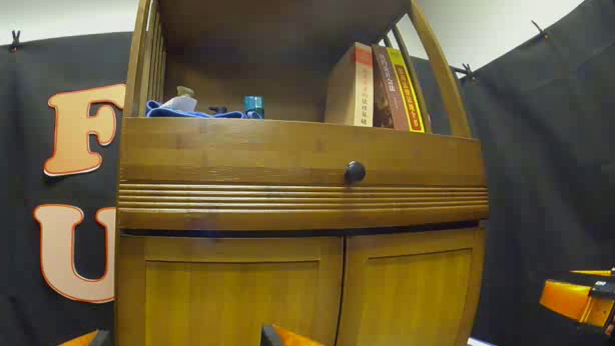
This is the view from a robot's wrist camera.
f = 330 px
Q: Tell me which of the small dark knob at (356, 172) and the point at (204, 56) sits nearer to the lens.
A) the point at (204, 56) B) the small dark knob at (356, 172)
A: B
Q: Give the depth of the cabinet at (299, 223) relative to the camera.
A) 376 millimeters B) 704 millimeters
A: A
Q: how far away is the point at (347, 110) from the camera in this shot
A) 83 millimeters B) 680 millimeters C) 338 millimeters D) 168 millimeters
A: B
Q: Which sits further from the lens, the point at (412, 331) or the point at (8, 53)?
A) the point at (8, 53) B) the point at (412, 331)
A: A
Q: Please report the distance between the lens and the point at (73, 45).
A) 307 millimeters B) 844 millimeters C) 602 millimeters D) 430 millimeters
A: B
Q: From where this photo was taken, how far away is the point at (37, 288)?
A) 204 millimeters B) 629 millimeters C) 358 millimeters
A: B
